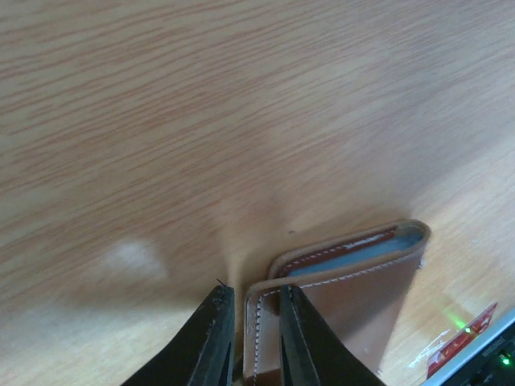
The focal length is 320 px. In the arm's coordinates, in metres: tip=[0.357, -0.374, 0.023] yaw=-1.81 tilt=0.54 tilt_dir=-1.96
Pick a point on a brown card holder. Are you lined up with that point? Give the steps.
Brown card holder: pixel (355, 277)
Going straight down, the gripper lands at: (257, 302)
Offset right in the picture ≈ 0.031 m
Offset up in the picture ≈ 0.002 m
Picture right, in the arm's axes = (cos(yaw), sin(yaw)) = (cos(-1.81), sin(-1.81)) = (-0.237, -0.972)
Picture up, in the arm's axes = (-sin(yaw), cos(yaw)) = (0.972, -0.237)
Move = offset right · picture right + offset up · picture up = 0.031 · (-0.237, -0.972) + 0.002 · (0.972, -0.237) = (-0.005, -0.031) m
Goal = tip + move = (0.357, -0.374) + (-0.005, -0.031) = (0.352, -0.405) m
Distance to move = √((-0.005)² + (-0.031)²) = 0.031 m
Lined up (within 0.02 m)? 0.031 ≥ 0.02, so no
